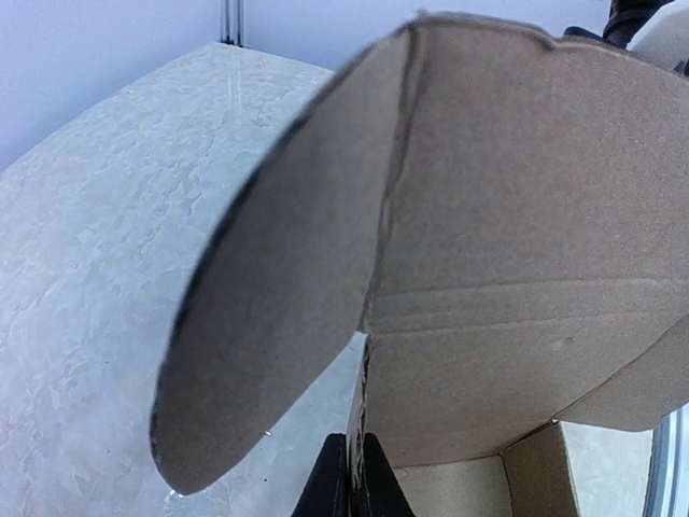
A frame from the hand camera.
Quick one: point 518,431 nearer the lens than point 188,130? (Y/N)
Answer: Y.
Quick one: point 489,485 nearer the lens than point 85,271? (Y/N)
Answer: Y.
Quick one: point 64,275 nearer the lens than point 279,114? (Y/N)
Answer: Y.
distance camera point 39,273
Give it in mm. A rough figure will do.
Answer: The camera sees point 39,273 at a depth of 243 millimetres.
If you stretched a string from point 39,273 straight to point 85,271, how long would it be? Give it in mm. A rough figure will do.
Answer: Taking depth into account, point 39,273 and point 85,271 are 49 millimetres apart.
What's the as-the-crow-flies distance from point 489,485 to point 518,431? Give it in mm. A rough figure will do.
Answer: The 3D distance between point 489,485 and point 518,431 comes to 54 millimetres.
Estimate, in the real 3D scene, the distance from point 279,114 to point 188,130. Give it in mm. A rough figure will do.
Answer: The actual distance between point 279,114 and point 188,130 is close to 104 millimetres.
